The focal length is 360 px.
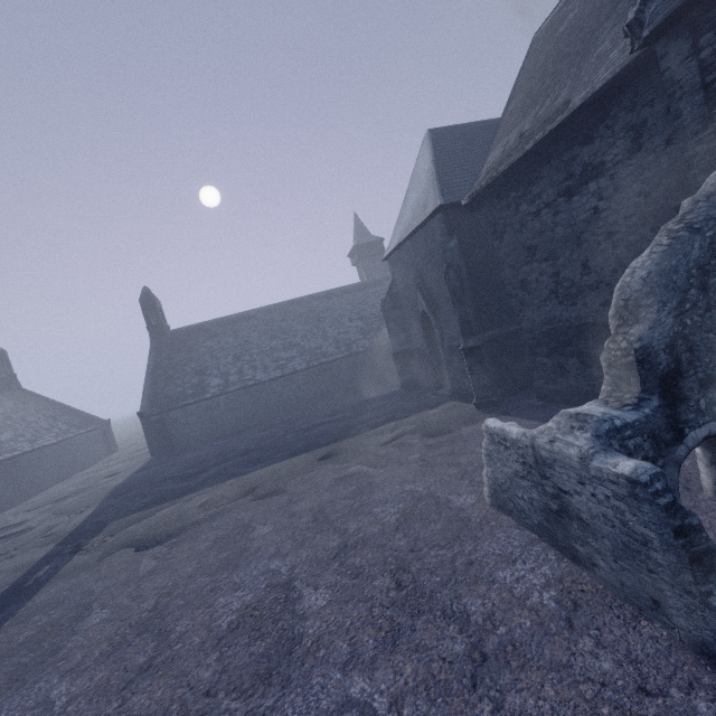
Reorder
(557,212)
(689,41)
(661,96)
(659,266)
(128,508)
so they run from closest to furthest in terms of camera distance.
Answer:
(659,266) < (689,41) < (661,96) < (557,212) < (128,508)

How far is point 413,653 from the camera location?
4.13 meters

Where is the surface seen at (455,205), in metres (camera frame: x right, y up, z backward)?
(3.69, 5.76, -13.49)

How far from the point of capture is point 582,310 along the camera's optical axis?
936 cm

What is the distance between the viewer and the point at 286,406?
26.5 metres

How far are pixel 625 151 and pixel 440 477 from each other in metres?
7.93

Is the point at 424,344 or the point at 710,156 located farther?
the point at 424,344

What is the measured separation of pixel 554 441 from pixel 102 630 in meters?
8.20

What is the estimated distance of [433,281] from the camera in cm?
1555

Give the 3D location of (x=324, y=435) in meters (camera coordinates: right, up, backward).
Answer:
(-1.49, -3.50, -16.12)

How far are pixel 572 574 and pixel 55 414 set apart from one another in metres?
40.2

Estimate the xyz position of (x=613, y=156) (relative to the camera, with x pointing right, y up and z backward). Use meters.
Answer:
(5.36, 4.23, -7.50)

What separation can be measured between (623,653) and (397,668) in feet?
7.49

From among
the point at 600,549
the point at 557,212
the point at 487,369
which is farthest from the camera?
the point at 487,369

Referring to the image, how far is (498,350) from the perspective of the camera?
13602mm

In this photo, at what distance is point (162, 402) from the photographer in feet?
82.4

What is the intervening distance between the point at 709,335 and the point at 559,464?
7.88 ft

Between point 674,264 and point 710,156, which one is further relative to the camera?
point 710,156

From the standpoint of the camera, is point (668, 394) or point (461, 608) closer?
point (668, 394)

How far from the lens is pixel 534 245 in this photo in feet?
33.6

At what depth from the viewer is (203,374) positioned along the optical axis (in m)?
26.8

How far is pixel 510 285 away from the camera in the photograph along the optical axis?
11.7 meters

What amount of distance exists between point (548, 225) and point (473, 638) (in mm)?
9474
